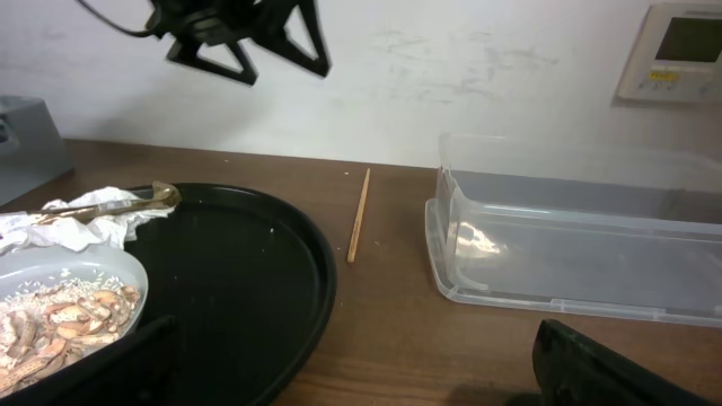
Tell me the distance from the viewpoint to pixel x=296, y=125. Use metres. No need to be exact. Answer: 0.61 m from the camera.
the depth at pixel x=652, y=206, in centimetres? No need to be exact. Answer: 47 cm or so.
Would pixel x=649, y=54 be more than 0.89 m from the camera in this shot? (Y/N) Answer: N
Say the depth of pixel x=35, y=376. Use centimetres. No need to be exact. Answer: It's about 25 cm away.
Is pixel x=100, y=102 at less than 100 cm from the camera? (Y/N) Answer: Y
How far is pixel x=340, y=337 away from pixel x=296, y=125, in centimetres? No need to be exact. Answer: I'd say 40 cm.
